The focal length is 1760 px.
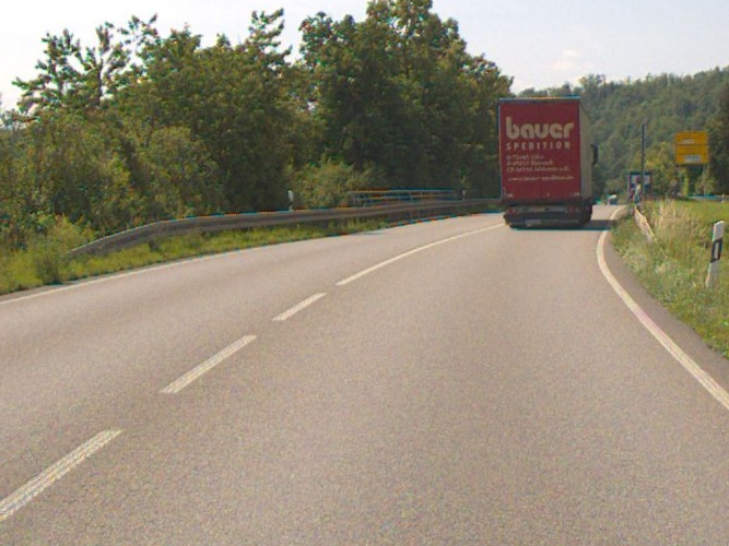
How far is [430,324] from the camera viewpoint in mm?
17442

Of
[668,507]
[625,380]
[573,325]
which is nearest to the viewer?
[668,507]

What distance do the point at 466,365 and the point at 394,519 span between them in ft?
19.9

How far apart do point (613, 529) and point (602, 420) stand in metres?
3.25

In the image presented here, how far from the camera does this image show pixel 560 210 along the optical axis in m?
54.4

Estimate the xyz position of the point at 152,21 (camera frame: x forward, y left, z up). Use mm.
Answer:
(57066, 6813, 7746)

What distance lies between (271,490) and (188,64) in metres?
48.3

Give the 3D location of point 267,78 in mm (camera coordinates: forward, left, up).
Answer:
(57874, 3161, 6095)

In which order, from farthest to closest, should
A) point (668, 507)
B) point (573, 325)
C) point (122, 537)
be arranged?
point (573, 325) > point (668, 507) > point (122, 537)

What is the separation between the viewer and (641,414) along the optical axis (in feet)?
36.1

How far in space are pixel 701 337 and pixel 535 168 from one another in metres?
38.3

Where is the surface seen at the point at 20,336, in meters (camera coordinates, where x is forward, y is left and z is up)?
(16.57, 3.16, -0.55)

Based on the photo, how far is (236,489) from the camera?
337 inches

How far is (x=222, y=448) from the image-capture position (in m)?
9.67

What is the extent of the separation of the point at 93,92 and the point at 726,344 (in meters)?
43.1

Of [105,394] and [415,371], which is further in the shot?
[415,371]

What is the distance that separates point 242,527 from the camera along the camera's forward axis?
755cm

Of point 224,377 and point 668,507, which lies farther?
point 224,377

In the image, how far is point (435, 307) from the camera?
20.0m

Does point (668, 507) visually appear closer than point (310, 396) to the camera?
Yes

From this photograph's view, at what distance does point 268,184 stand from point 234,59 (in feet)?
13.2

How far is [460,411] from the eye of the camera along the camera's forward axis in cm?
1121

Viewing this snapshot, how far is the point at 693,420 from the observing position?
10712 millimetres
